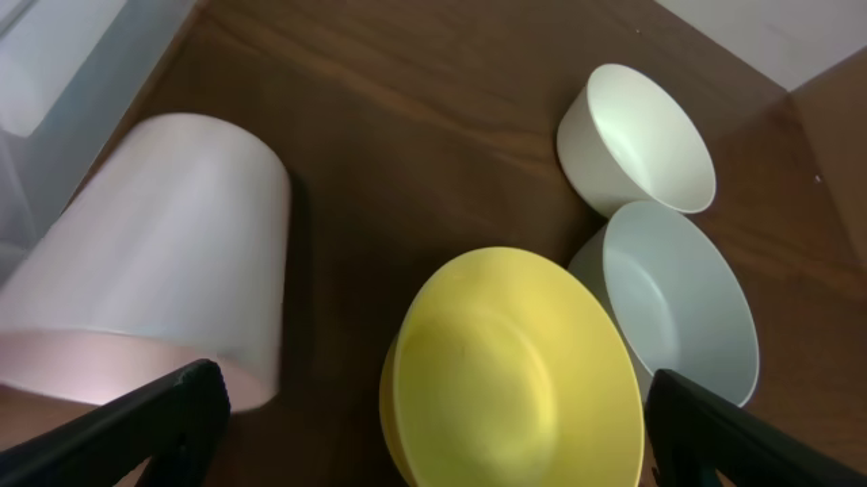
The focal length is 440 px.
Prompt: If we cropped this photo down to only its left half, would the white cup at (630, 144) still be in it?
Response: No.

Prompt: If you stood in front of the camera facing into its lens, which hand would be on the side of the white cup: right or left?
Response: Left.

